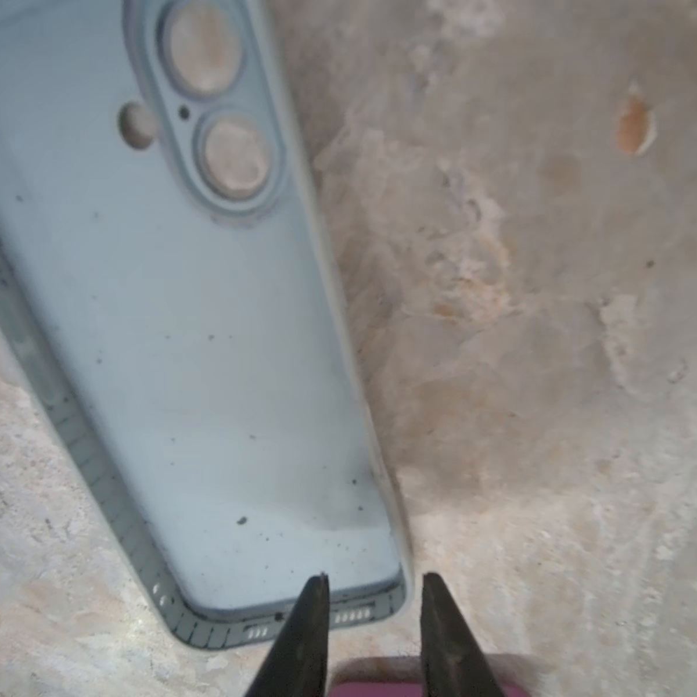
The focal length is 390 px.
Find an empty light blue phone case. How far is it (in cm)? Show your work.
Position in the image: (191, 331)
Endpoints: (13, 352), (332, 262)
Size in the image = √((332 - 13)² + (352 - 262)²) = 331 px
Physical size ≈ 7.7 cm
Distance = focal length · physical size / size in the image = 390 · 7.7 / 331 = 9.1 cm
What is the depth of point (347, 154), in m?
0.08
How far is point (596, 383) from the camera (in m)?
0.10
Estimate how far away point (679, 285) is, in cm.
8.9
